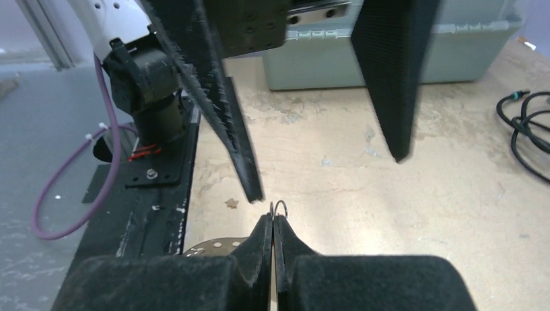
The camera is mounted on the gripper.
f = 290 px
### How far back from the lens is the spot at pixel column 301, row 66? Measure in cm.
Approximately 48.6 centimeters

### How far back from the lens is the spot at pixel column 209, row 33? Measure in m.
Approximately 0.097 meters

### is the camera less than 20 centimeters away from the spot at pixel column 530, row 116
No

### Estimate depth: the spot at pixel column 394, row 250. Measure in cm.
Approximately 30.4 centimeters

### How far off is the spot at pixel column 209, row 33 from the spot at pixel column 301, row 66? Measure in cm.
Approximately 40.9 centimeters

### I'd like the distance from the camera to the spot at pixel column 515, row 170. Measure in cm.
Approximately 37.7 centimeters

